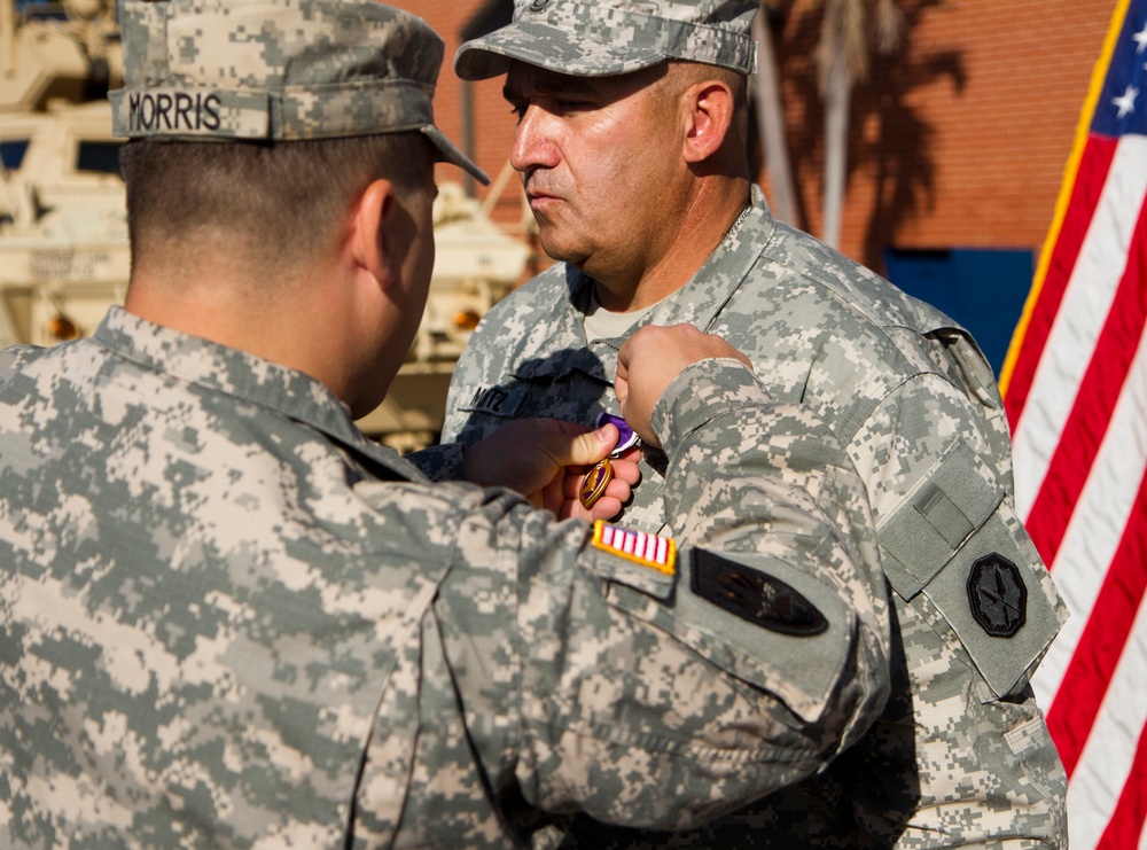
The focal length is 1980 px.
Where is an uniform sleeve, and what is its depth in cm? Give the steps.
Location: (677, 625)
Edges: (484, 763), (863, 491)
Apparent size = √((863 - 484)² + (763 - 491)²) = 467 px
Actual size ≈ 24.3 cm
Distance from the camera = focal length × actual size / apparent size = 1980 × 24.3 / 467 = 103.0 cm
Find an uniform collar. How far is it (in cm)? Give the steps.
Location: (242, 382)
Edges: (104, 320), (423, 478)
Apparent size = √((423 - 104)² + (478 - 320)²) = 356 px
Actual size ≈ 19.2 cm
Distance from the camera = focal length × actual size / apparent size = 1980 × 19.2 / 356 = 106.8 cm
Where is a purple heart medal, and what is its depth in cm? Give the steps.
Location: (605, 466)
Edges: (585, 508), (623, 419)
Apparent size = √((623 - 585)² + (508 - 419)²) = 97 px
Actual size ≈ 6.7 cm
Distance from the camera = focal length × actual size / apparent size = 1980 × 6.7 / 97 = 136.8 cm
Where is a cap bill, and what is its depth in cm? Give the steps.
Location: (548, 53)
Edges: (457, 53), (665, 57)
Apparent size = √((665 - 457)² + (57 - 53)²) = 208 px
Actual size ≈ 15.0 cm
Distance from the camera = focal length × actual size / apparent size = 1980 × 15.0 / 208 = 142.8 cm
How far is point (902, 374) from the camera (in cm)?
132.5
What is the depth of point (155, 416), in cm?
105.5
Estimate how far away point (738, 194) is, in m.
1.493
